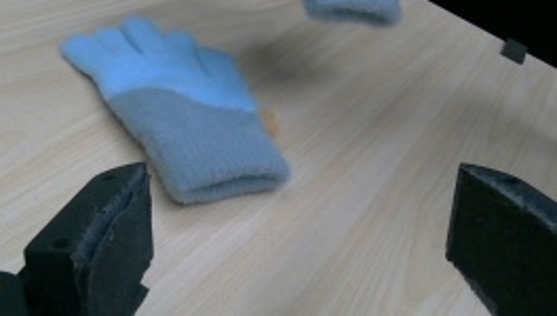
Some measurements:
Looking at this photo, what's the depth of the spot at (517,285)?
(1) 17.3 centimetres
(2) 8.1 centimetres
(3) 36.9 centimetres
(2)
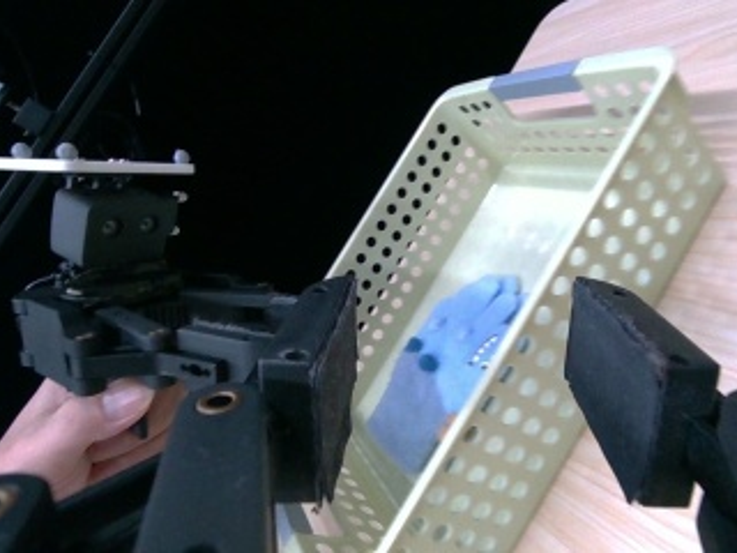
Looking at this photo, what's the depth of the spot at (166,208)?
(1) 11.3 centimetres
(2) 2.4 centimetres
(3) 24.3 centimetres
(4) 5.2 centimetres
(3)
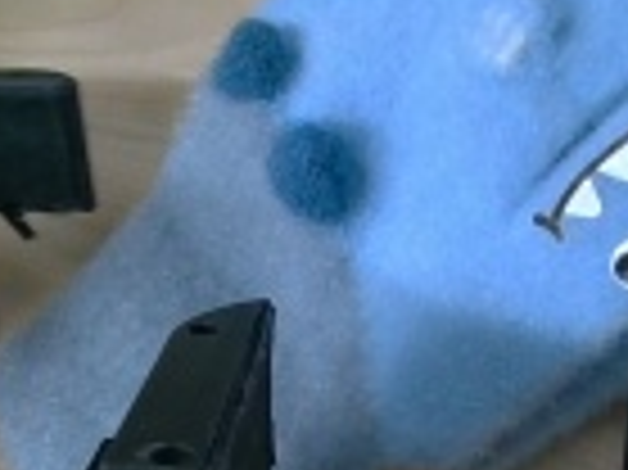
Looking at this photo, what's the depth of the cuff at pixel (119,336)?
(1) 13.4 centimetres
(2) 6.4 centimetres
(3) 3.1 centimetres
(1)
